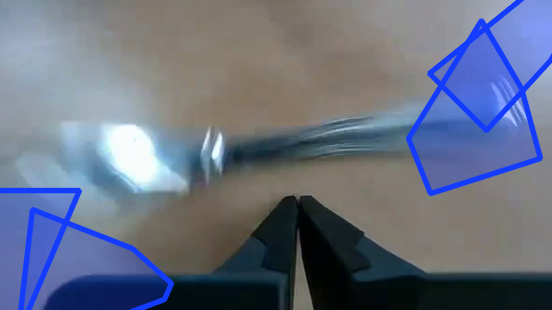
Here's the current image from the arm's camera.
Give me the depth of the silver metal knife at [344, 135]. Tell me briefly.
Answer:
10.9 cm.
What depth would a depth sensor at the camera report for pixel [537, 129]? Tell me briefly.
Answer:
11.2 cm.
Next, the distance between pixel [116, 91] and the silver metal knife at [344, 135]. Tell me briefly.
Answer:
Best guess: 8.2 cm.
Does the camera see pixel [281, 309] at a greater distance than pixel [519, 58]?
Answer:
no
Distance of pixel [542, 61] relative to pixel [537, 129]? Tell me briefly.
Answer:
About 2.4 cm.
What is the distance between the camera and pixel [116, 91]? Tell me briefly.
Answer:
Its depth is about 10.4 cm.
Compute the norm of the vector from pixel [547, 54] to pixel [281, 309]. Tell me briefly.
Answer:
Roughly 13.6 cm.
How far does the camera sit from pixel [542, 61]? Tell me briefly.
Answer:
Pixel [542, 61] sits about 11.1 cm away.
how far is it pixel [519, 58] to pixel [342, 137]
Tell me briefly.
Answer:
Straight line: 7.0 cm.
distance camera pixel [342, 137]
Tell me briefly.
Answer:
Approximately 10.9 cm.
